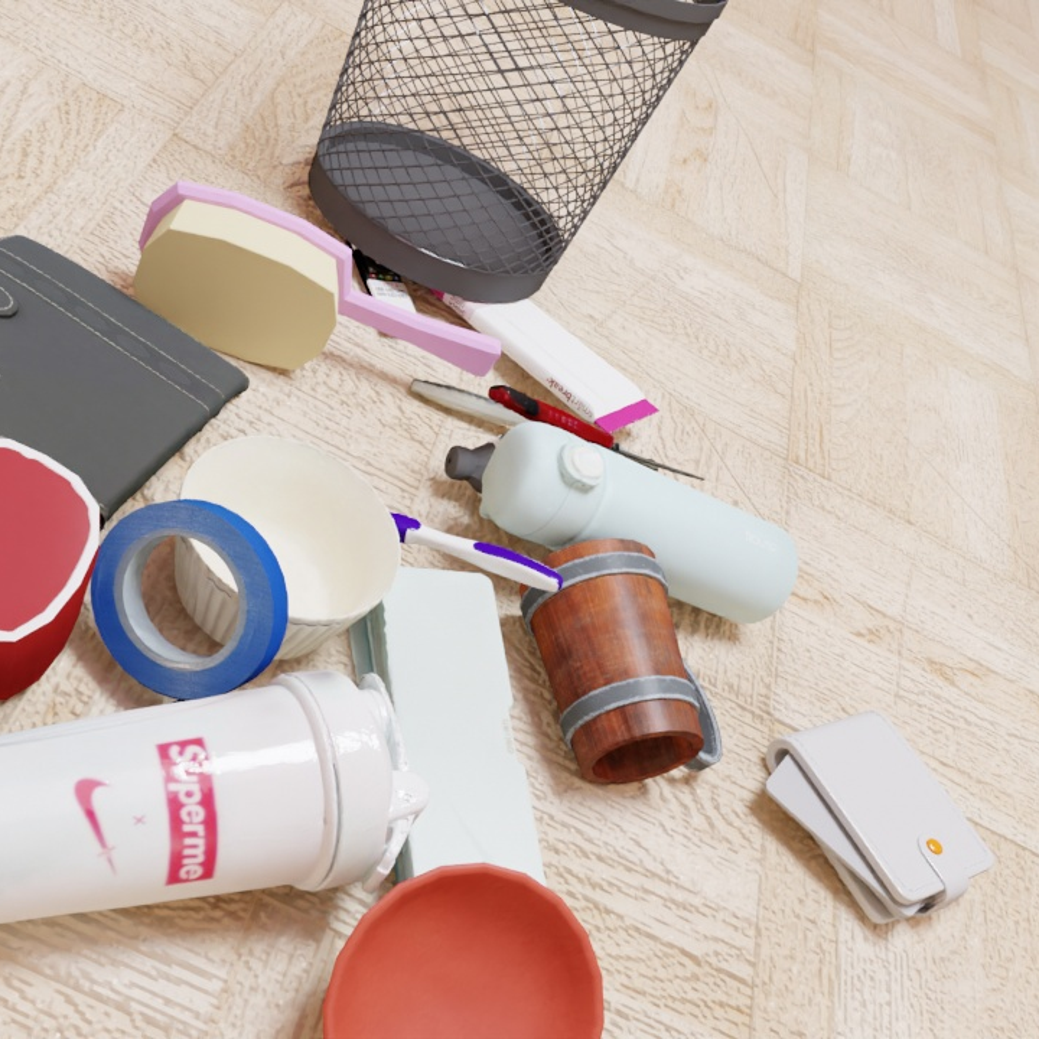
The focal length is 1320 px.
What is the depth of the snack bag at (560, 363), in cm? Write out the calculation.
Edges: (446, 294), (618, 431)
Physical span across the view ~ 15.1 cm
Span in pixels = sqrt((618 - 446)**2 + (431 - 294)**2) = 220 px
Distance = focal length * physical span / span in pixels = 1320 * 15.1 / 220 = 90.6 cm
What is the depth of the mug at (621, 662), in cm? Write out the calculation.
Edges: (576, 544), (656, 777)
Physical span across the view ~ 13.5 cm
Span in pixels = sqrt((656 - 576)**2 + (777 - 544)**2) = 246 px
Distance = focal length * physical span / span in pixels = 1320 * 13.5 / 246 = 72.4 cm
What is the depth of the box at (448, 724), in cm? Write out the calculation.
Edges: (412, 567), (466, 863)
Physical span across the view ~ 14.8 cm
Span in pixels = sqrt((466 - 412)**2 + (863 - 567)**2) = 301 px
Distance = focal length * physical span / span in pixels = 1320 * 14.8 / 301 = 64.9 cm
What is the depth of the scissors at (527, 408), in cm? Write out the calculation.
Edges: (417, 396), (701, 476)
Physical span across the view ~ 18.6 cm
Span in pixels = sqrt((701 - 417)**2 + (476 - 396)**2) = 295 px
Distance = focal length * physical span / span in pixels = 1320 * 18.6 / 295 = 83.2 cm
